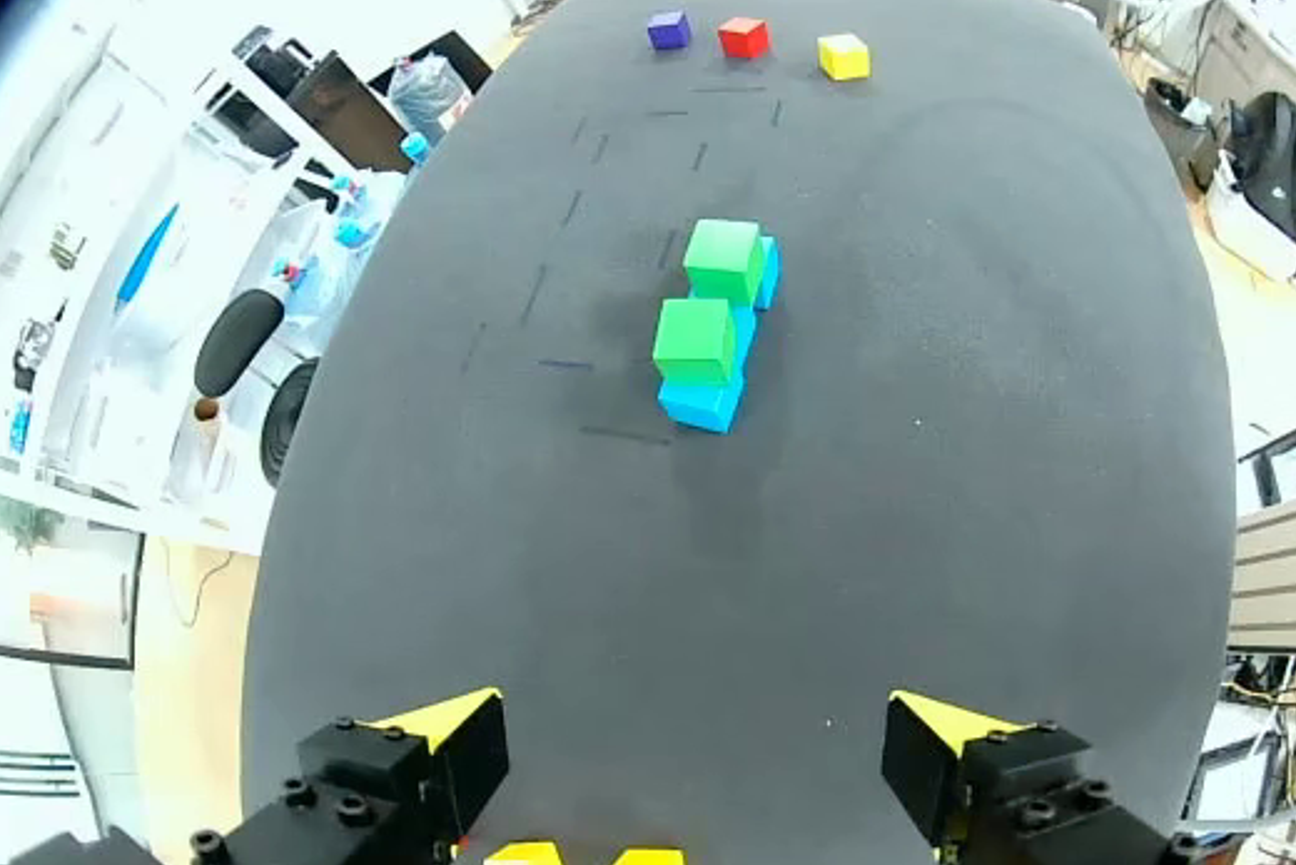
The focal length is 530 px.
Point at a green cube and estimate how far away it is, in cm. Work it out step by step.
Location: (694, 352)
Opposite edges: (656, 341), (733, 341)
Size in pixels = 733 - 656 = 77 px
Physical size ~ 3.3 cm
Depth = focal length * physical size / size in pixels = 530 * 3.3 / 77 = 22.7 cm
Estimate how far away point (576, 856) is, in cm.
23.4
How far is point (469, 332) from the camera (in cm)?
31.7
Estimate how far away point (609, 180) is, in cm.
32.0
